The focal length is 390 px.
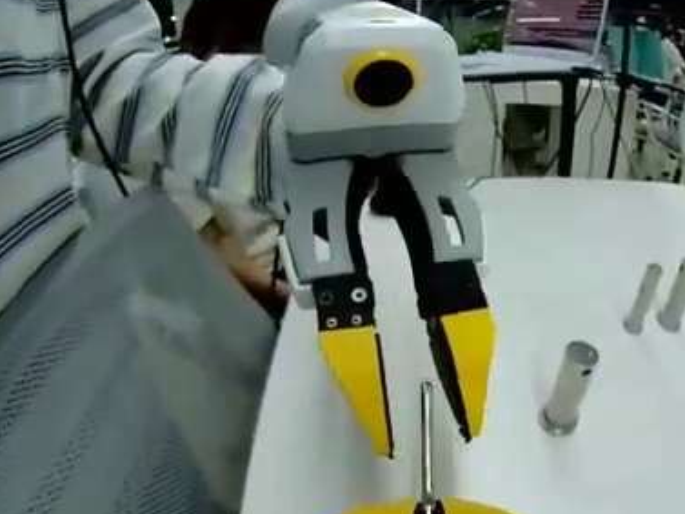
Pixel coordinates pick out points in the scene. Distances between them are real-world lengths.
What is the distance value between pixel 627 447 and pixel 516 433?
0.248 feet

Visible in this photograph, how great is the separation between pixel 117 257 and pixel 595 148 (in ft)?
7.040

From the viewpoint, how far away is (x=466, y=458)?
194 mm

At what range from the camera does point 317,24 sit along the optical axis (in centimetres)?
13.9

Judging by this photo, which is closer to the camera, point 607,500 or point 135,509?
point 607,500

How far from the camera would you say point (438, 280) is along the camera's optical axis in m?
0.144

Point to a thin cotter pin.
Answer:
(426, 431)

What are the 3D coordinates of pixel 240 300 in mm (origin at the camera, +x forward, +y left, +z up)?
(323, 88, -34)

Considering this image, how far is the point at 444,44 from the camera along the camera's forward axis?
125mm

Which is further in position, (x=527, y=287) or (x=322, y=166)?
(x=527, y=287)

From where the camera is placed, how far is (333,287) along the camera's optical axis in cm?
14.2

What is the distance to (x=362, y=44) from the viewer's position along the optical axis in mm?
124

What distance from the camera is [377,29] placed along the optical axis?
0.122 meters

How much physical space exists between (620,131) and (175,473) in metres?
2.073

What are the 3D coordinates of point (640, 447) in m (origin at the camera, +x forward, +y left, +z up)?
(0.163, -0.181, -0.112)

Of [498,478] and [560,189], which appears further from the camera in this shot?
[560,189]

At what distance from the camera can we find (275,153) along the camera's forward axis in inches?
9.63

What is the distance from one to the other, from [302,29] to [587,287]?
1.024 feet
